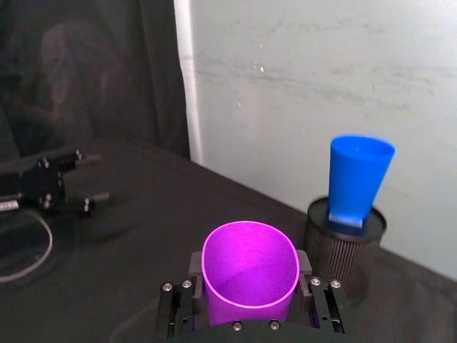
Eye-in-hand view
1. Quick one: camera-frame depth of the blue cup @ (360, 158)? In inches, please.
10.5 inches
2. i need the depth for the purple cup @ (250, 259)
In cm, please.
17.2 centimeters
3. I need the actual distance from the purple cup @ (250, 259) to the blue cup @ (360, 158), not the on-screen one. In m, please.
0.162 meters
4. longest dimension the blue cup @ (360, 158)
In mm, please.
101 millimeters
